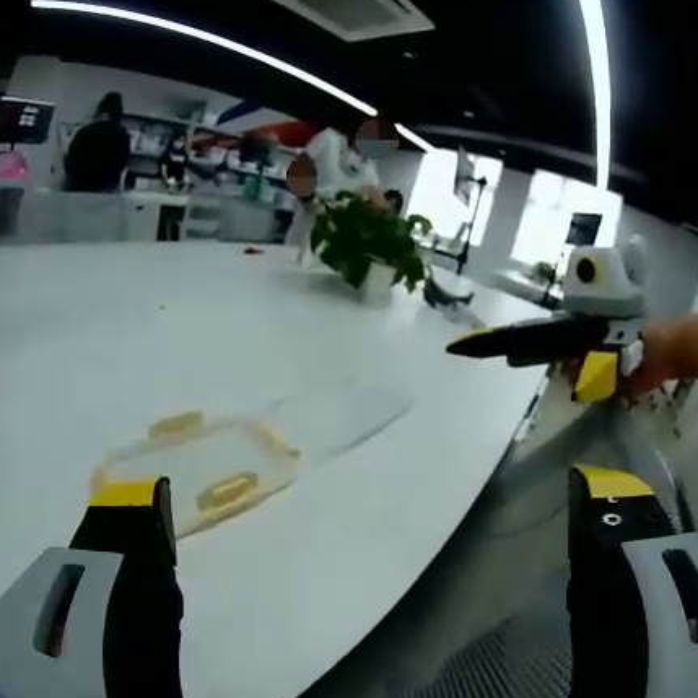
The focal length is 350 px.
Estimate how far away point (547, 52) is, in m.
2.131
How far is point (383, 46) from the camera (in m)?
2.953
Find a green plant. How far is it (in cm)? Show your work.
Location: (357, 235)
Edge pixels: (315, 227), (423, 263)
Apparent span = √((423 − 315)² + (263 − 227)²) = 114 px
Physical span ≈ 31.4 cm
Distance from the camera = focal length × physical span ÷ apparent span = 350 × 31.4 ÷ 114 = 96.4 cm
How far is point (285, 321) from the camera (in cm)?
68.0
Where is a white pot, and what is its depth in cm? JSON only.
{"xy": [375, 292], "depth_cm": 93.6}
